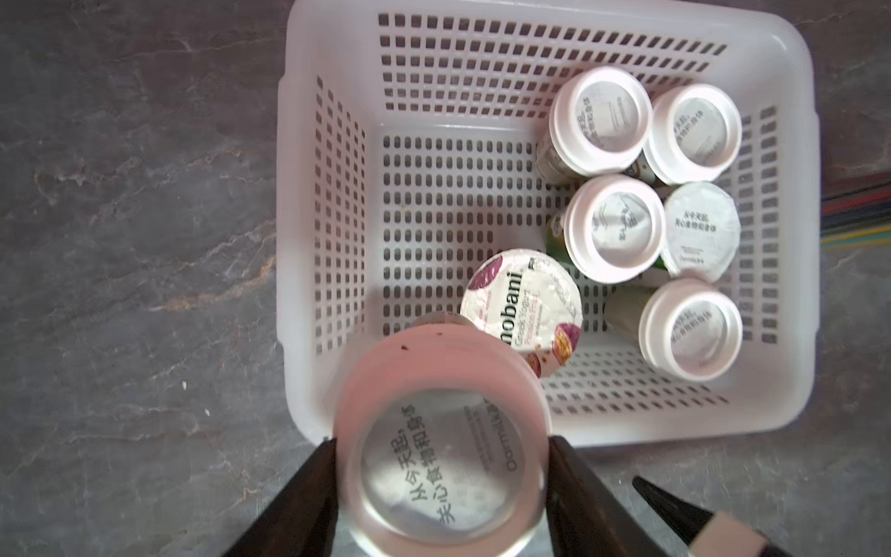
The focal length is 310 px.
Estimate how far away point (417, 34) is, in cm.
20.1
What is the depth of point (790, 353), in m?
0.22
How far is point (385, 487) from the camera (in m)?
0.10
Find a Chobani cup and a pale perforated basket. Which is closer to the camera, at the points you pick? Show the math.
Chobani cup: pixel (521, 309), depth ≈ 23.8 cm
Pale perforated basket: pixel (298, 242), depth ≈ 17.8 cm
Depths: 17.8 < 23.8
Closer: pale perforated basket
